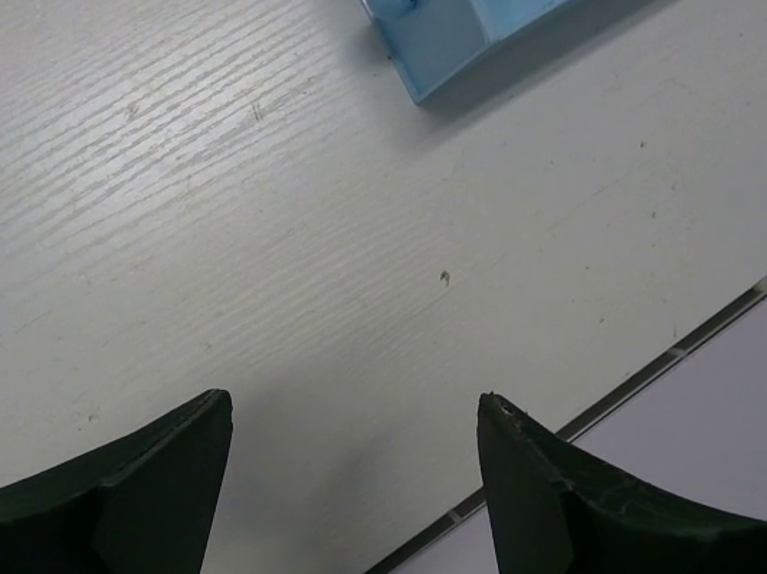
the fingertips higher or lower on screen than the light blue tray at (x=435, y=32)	Lower.
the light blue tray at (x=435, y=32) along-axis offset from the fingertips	5.3 inches.
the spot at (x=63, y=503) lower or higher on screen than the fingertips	Lower.
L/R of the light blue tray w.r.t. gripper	Right.
